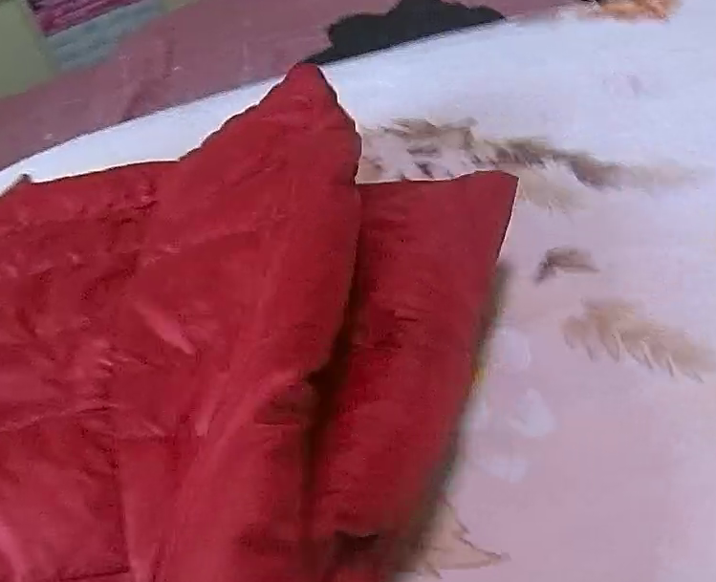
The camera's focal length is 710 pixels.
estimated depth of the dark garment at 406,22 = 97 cm
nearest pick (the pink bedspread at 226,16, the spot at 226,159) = the spot at 226,159
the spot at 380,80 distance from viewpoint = 39 cm
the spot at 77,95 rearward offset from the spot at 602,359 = 118 cm
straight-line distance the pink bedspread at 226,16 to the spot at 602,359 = 146 cm
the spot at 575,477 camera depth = 18 cm
